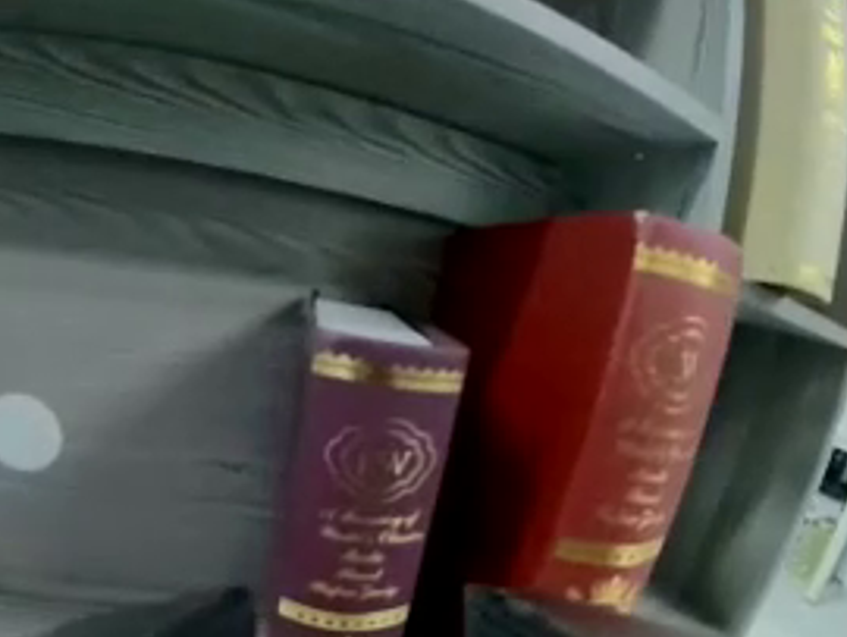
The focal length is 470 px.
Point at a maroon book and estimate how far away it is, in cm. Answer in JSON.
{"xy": [384, 387], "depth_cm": 12.1}
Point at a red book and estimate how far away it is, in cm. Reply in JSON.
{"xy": [600, 324], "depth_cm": 14.0}
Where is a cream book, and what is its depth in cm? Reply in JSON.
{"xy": [788, 196], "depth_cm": 17.8}
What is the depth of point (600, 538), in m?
0.14
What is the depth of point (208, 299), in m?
0.26
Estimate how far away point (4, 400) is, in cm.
23.0
